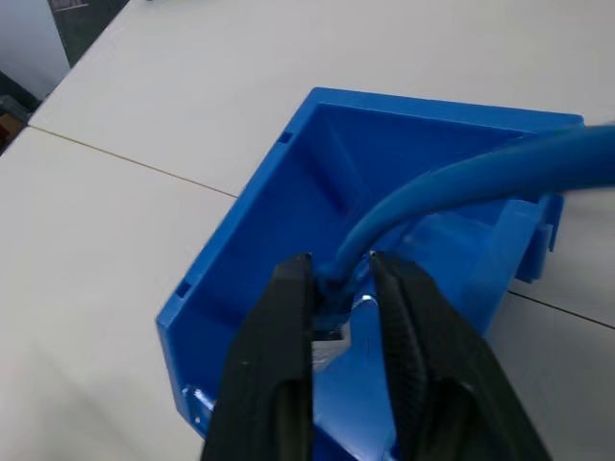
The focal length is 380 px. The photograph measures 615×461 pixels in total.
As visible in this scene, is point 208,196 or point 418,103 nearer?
point 418,103

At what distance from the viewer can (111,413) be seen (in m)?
0.275

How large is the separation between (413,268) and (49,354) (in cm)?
37.5

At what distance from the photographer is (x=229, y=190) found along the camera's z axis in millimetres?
328

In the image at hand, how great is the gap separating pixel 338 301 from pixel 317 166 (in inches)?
4.81

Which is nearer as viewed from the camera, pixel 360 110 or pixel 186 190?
pixel 360 110

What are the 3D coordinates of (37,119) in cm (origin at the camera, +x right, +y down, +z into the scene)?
(-45.8, -19.0, 64.3)

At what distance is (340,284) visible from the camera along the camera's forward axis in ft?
0.289

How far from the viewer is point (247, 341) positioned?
0.067 metres

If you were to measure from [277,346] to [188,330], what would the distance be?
4.63 inches

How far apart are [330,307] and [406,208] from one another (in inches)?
1.56

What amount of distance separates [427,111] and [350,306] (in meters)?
0.095

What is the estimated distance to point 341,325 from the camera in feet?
0.333

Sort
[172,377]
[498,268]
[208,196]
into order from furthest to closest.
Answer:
[208,196] → [172,377] → [498,268]

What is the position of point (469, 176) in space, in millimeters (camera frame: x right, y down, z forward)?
(25, -8, 56)

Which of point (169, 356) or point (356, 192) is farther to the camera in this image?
point (356, 192)

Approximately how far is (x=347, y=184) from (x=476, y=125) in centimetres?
9.2

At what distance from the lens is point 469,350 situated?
0.063 metres

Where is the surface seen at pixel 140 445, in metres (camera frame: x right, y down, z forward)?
(-0.109, 0.145, 0.250)

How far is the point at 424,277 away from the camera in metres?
0.078

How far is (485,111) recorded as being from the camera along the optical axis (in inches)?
5.49

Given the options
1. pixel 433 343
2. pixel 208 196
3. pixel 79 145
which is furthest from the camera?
pixel 79 145

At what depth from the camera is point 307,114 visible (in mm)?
187
